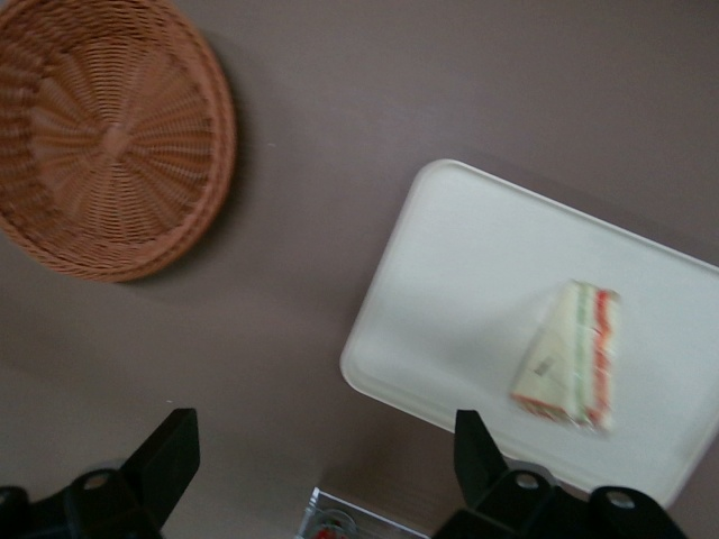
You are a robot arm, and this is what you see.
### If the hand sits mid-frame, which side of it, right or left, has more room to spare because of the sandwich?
left

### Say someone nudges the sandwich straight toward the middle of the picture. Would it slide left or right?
left

